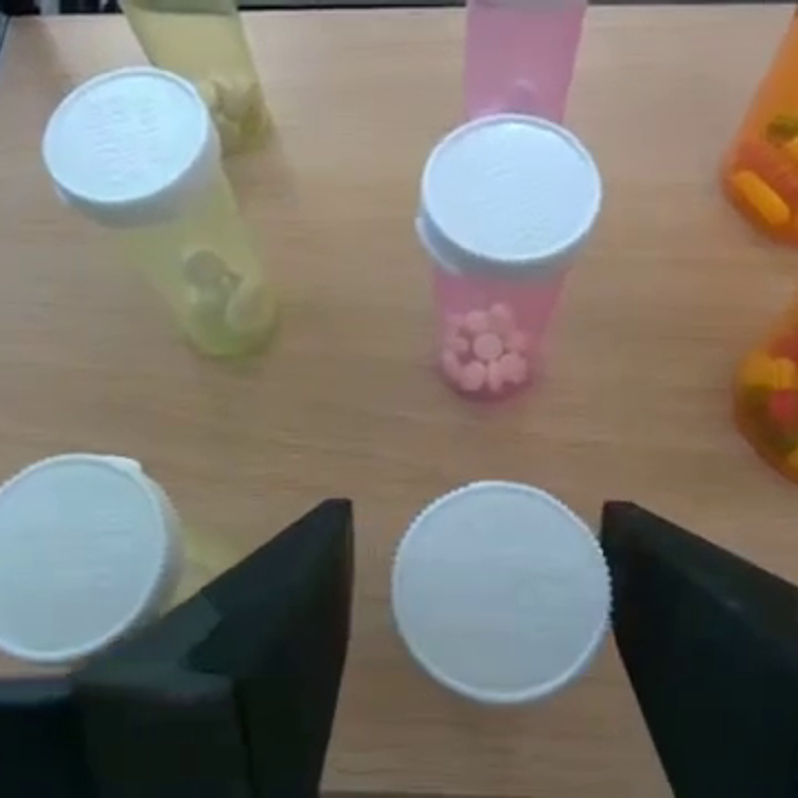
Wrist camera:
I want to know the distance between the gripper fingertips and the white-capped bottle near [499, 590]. about 0.9 in
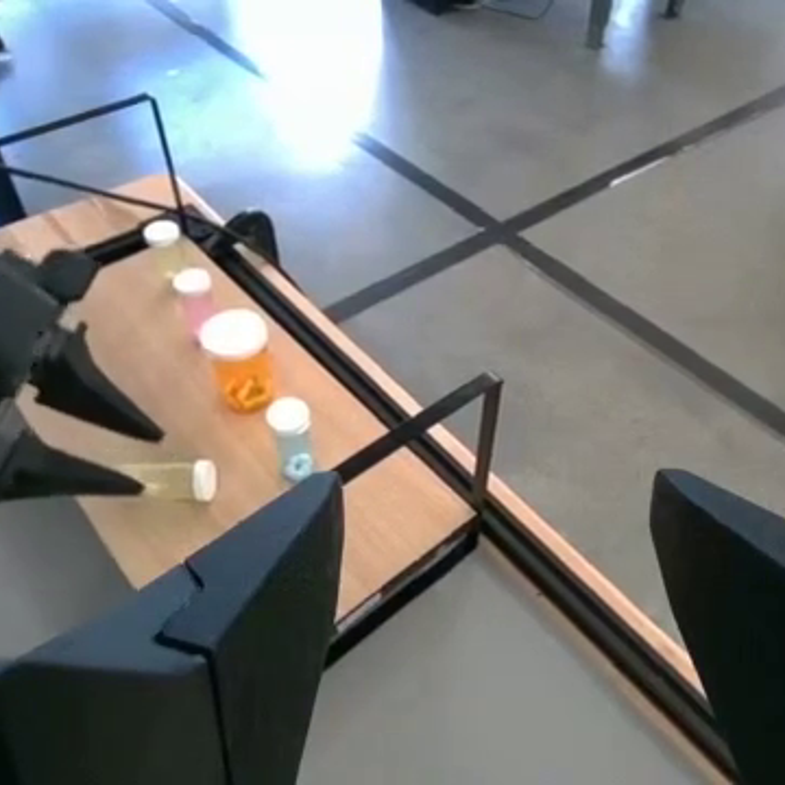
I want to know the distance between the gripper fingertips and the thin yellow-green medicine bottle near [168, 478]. about 16.6 in
